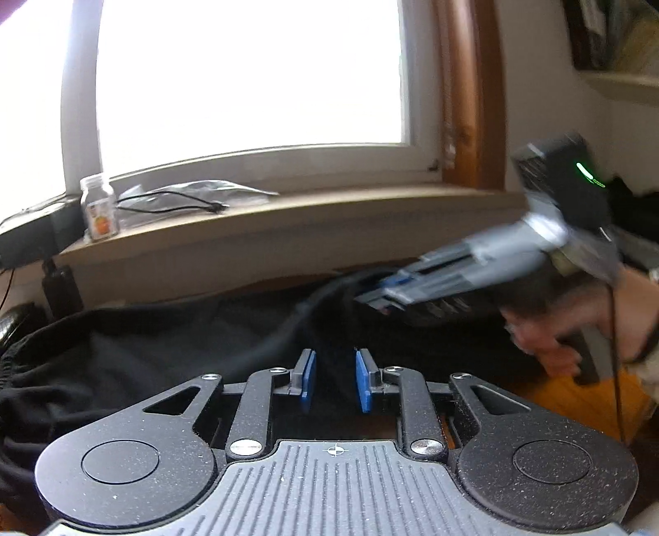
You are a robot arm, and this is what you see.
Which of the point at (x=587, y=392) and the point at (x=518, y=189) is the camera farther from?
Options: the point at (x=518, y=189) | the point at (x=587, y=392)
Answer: the point at (x=518, y=189)
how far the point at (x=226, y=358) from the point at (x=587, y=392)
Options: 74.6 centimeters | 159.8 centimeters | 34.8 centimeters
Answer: 34.8 centimeters
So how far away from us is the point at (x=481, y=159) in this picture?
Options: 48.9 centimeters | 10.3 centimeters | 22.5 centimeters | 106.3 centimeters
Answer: 48.9 centimeters
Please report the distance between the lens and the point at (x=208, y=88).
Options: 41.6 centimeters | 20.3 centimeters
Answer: 41.6 centimeters
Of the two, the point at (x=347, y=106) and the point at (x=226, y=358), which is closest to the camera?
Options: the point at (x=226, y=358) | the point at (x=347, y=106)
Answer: the point at (x=226, y=358)
